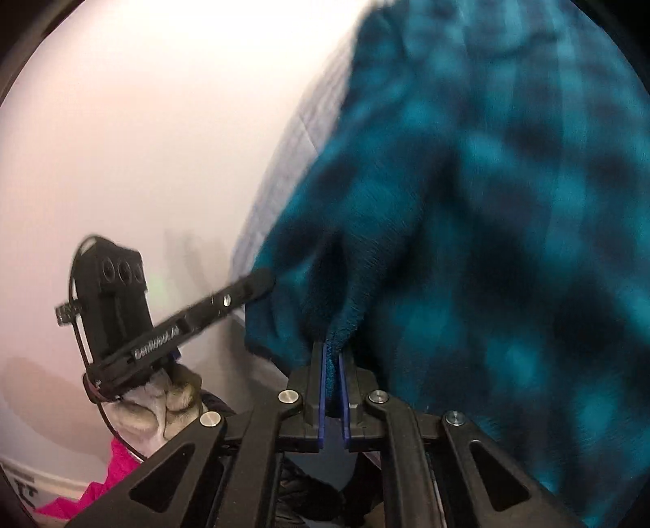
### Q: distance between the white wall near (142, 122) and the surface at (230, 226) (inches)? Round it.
8 inches

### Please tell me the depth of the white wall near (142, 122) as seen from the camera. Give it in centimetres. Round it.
20 centimetres

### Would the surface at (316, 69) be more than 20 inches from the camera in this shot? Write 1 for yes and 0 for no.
0

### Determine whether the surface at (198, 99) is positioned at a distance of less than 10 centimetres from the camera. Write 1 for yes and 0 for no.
0

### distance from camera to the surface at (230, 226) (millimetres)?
345 millimetres

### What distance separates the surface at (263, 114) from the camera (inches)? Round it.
12 inches

